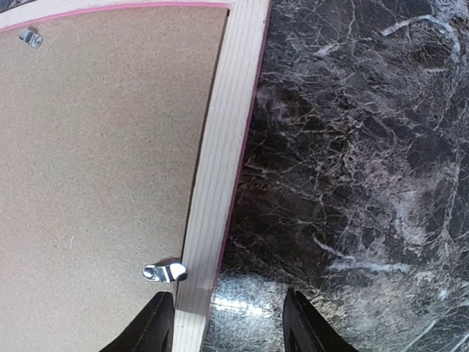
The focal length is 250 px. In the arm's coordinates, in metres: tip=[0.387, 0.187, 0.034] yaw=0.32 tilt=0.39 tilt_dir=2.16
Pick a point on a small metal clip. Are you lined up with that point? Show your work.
Small metal clip: pixel (174, 271)
Where the gripper would land: (233, 281)
Offset right in the picture ≈ -0.028 m
Offset up in the picture ≈ 0.006 m
Picture right, in the arm's axes = (cos(yaw), sin(yaw)) = (cos(0.32), sin(0.32)) = (0.949, 0.315)
Picture up, in the arm's axes = (-sin(yaw), cos(yaw)) = (-0.315, 0.949)
Move = offset right * picture right + offset up * picture up = -0.028 * (0.949, 0.315) + 0.006 * (-0.315, 0.949) = (-0.028, -0.003) m
Target = tip + move = (0.387, 0.187) + (-0.028, -0.003) = (0.359, 0.184) m
Distance to move = sqrt((-0.028)^2 + (-0.003)^2) = 0.028 m
Lined up (within 0.02 m)? 0.028 >= 0.02, so no
